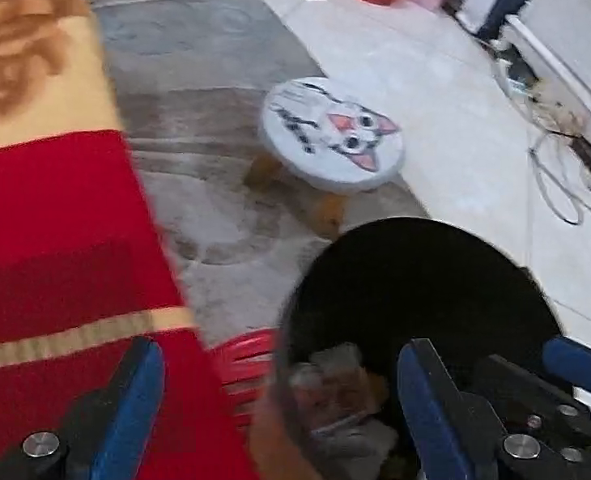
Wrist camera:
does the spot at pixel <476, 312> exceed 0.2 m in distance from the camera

Yes.

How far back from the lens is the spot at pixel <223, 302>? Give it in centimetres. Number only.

79.7

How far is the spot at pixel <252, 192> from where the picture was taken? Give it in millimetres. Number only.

945

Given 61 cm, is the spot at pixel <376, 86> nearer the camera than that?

No.

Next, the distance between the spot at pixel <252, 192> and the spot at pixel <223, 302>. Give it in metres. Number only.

0.244

